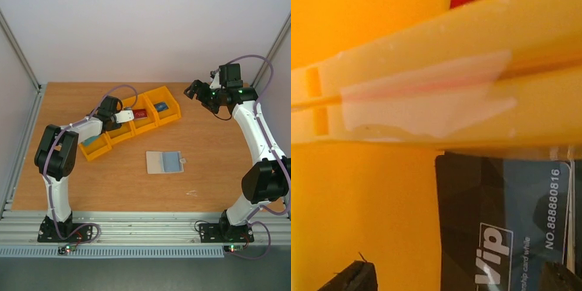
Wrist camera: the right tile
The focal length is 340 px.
What is the projected distance from the fingertips to the dark grey-black card at (514, 245) along the approach direction (centimetres)? Answer: approx. 2.6 cm
Is the dark grey-black card at (514, 245) to your left, gripper-wise? Reply YES or NO. Answer: NO
